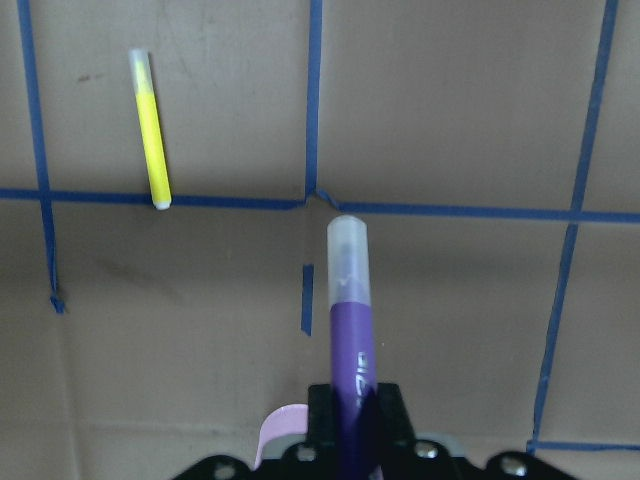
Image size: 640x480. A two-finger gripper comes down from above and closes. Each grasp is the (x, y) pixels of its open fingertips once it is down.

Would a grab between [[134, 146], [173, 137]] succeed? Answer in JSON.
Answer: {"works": true}

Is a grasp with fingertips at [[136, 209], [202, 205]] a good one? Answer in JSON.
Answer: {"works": false, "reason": "off_balance"}

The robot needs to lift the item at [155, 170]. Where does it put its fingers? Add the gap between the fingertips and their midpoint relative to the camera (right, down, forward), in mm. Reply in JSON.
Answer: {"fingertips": [[133, 139], [174, 135]], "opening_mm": 36, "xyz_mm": [-146, -88, 398]}

